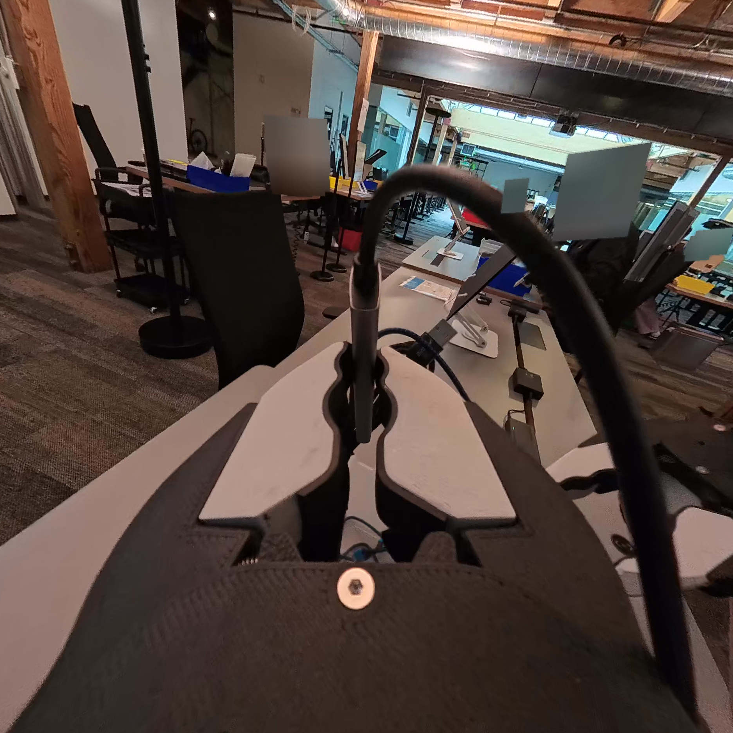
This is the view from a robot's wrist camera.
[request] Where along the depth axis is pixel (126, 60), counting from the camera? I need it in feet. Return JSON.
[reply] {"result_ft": 11.9}
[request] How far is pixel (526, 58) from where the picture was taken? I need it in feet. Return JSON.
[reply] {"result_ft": 13.8}
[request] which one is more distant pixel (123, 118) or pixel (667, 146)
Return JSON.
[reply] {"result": "pixel (667, 146)"}
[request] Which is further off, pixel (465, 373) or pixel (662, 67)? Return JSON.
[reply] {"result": "pixel (662, 67)"}
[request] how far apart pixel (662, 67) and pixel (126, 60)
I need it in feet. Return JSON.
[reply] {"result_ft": 20.7}
